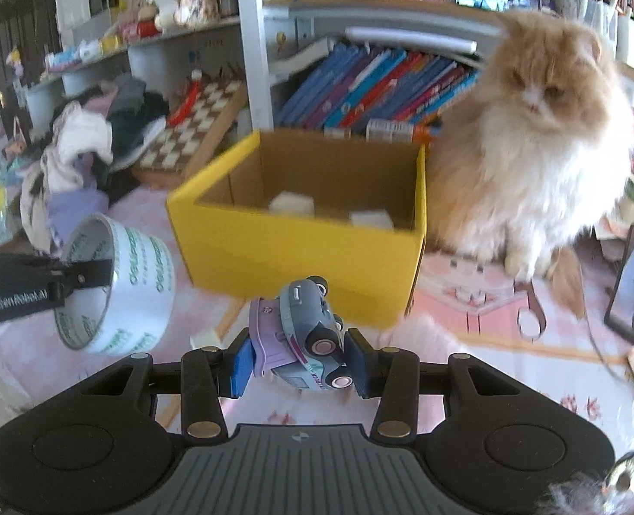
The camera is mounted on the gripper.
The z-distance from the camera to the chessboard @ (192, 122) is 57 cm.
In camera coordinates, the toy car @ (304, 334) has a depth of 12 cm.
In camera coordinates, pixel (387, 100) has a depth of 57 cm.
Pixel (68, 104) lies at roughly 51 cm from the camera.
Relative to pixel (324, 196), pixel (313, 94) is further back by 15 cm.
